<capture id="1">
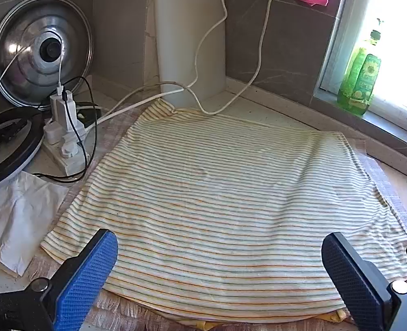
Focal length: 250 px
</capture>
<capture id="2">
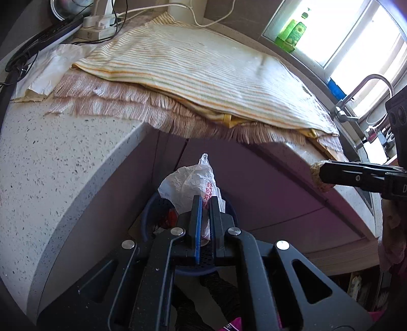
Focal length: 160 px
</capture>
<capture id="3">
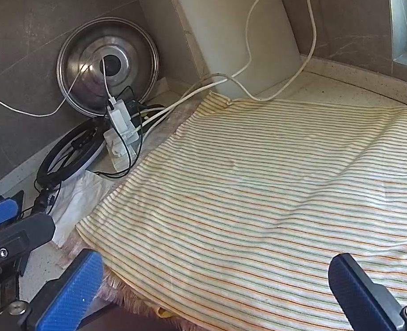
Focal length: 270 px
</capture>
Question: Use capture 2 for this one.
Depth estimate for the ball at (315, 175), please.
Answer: 12.3 centimeters

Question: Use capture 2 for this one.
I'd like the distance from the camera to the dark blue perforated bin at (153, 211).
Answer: 38.9 centimeters

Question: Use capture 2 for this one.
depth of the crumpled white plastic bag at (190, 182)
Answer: 12.8 centimeters

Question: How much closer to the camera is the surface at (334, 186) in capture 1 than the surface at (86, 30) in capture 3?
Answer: 22.5 centimeters

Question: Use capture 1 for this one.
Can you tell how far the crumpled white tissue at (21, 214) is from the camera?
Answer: 32.2 centimeters

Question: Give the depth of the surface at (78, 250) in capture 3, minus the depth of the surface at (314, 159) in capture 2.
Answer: 18.0 centimeters

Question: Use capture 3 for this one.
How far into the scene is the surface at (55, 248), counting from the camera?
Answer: 45.5 centimeters

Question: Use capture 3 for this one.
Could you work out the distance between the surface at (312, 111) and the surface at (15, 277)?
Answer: 69.1 centimeters

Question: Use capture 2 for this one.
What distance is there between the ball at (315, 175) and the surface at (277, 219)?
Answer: 37.9 centimeters

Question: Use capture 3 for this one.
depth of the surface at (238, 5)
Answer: 58.0 centimeters

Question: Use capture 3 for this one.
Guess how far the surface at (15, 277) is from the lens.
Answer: 41.2 centimeters

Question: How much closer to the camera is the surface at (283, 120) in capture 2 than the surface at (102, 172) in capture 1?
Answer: 19.2 centimeters

